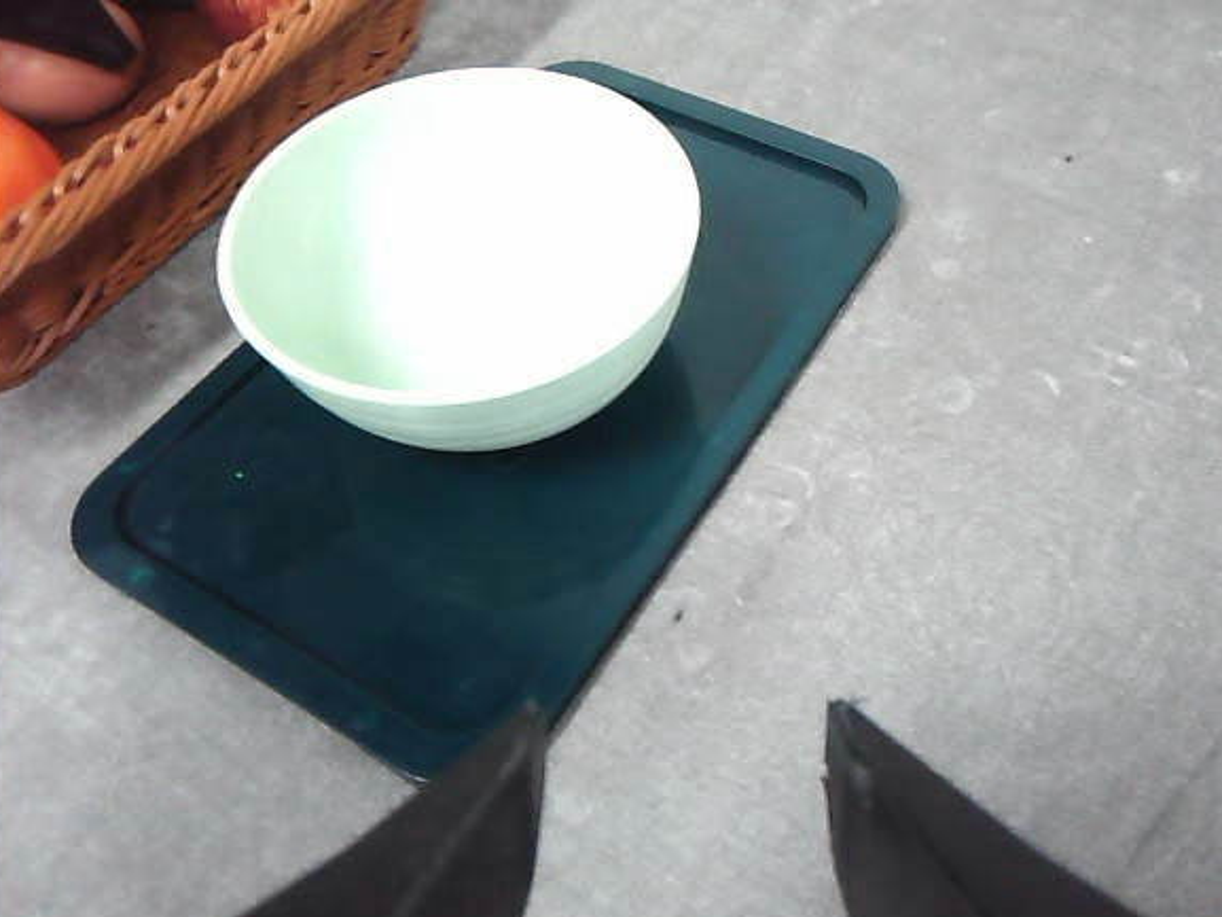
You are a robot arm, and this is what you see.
width of the bowl in scene: 12.6 cm.
the wicker basket at column 142, row 185 ↔ the bowl at column 454, row 259 distance: 10.0 cm.
the wicker basket distance from lens: 30.8 cm.
